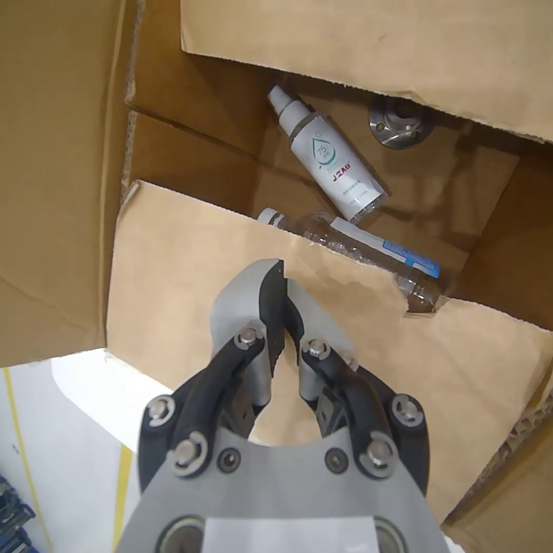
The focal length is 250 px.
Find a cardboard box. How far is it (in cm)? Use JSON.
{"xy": [526, 221], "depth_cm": 15.3}
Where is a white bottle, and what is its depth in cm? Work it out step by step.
Position in the image: (317, 144)
Opposite edges: (273, 87), (371, 212)
Size in the image = √((371 − 273)² + (212 − 87)²) = 159 px
Physical size ≈ 13.7 cm
Depth = focal length × physical size / size in the image = 250 × 13.7 / 159 = 21.5 cm
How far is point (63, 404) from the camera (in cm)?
176.4
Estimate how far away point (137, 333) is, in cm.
16.0
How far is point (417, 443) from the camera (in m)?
0.07
